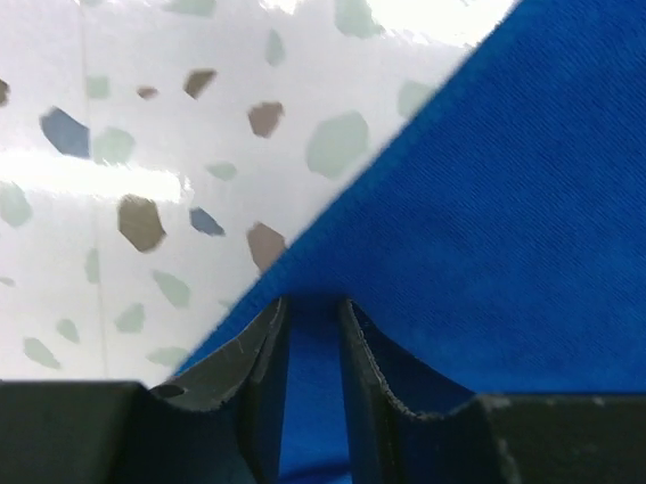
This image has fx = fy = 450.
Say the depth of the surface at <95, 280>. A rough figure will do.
The surface at <95, 280> sits about 6 inches away.
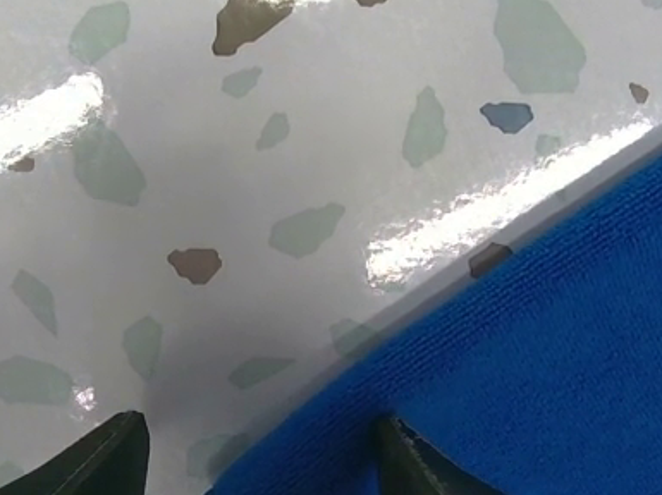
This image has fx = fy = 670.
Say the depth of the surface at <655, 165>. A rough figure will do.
The surface at <655, 165> sits about 6 inches away.
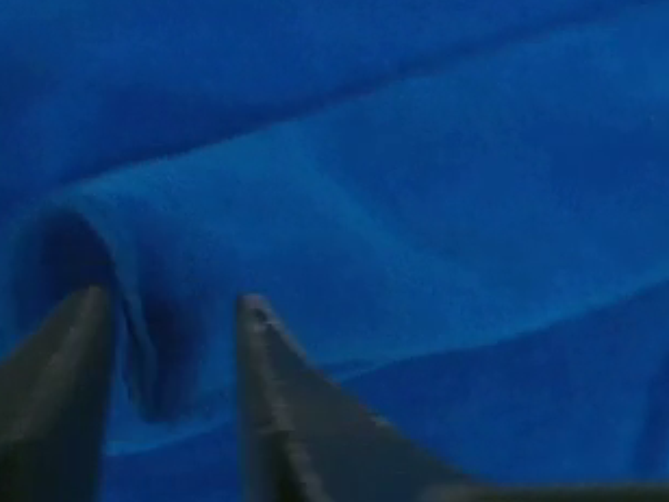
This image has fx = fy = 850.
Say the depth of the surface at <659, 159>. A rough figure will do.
The surface at <659, 159> sits about 12 inches away.
